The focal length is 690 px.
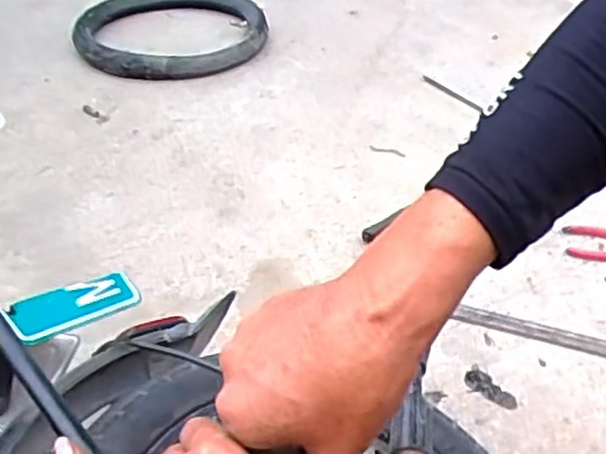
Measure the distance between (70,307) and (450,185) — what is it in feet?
0.897

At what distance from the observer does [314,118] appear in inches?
39.92

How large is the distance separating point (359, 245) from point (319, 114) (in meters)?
0.289

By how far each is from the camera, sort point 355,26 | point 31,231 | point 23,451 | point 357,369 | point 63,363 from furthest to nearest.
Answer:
point 355,26 > point 31,231 > point 63,363 > point 23,451 > point 357,369

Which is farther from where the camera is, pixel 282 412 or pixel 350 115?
pixel 350 115

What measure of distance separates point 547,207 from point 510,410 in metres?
0.387

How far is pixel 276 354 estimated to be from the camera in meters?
0.313

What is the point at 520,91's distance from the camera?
1.024 feet

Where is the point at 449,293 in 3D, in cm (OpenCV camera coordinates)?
(6.1, 2.8, 28.8)

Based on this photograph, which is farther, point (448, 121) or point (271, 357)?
point (448, 121)

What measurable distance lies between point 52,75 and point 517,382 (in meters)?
0.773

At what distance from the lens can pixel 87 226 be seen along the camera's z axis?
2.604 feet

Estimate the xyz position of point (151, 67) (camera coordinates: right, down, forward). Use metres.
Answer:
(-0.223, -0.235, 1.026)

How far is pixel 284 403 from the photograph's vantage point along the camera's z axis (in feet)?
0.997

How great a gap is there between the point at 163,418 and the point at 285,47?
0.820 metres

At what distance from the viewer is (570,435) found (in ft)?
2.041

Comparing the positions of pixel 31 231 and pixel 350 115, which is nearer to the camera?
pixel 31 231

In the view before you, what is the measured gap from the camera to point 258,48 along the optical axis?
112.4cm

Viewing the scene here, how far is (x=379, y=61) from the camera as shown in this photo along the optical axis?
1.178 metres

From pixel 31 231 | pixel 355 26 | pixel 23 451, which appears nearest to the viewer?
pixel 23 451

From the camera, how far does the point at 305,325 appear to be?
31.2 centimetres

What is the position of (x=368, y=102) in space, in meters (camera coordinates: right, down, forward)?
(0.100, -0.189, 1.057)

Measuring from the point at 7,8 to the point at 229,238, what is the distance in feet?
2.059
